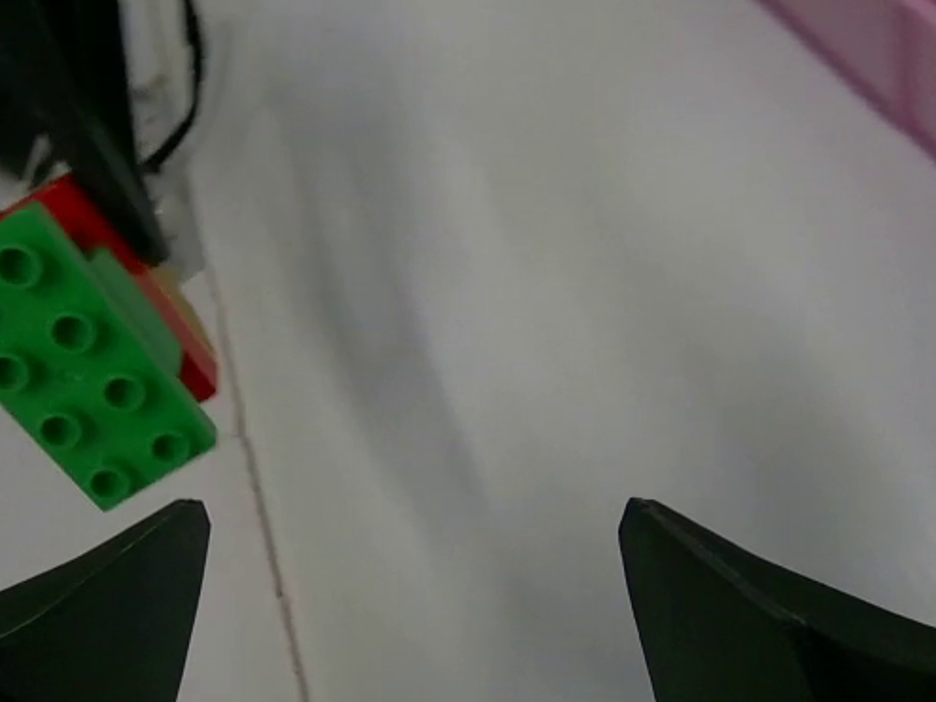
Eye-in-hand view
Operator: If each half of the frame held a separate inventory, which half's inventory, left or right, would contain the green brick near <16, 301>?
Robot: left
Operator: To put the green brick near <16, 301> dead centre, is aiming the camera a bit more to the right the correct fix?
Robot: no
